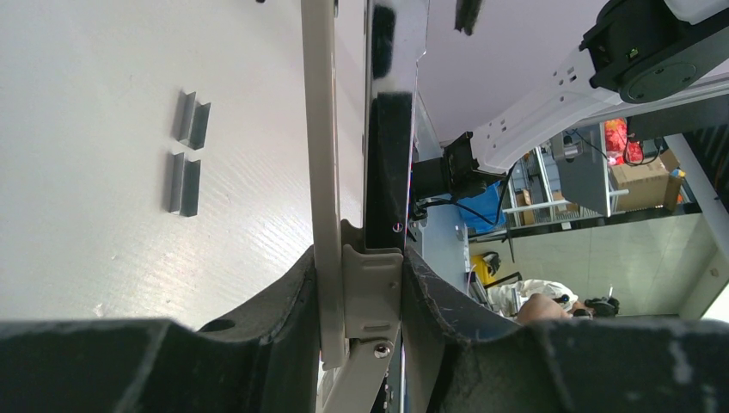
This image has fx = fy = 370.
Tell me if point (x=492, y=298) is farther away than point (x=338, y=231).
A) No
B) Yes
B)
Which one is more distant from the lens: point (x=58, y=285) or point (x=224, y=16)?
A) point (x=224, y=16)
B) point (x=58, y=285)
A)
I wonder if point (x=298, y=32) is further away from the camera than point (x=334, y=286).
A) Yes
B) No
A)
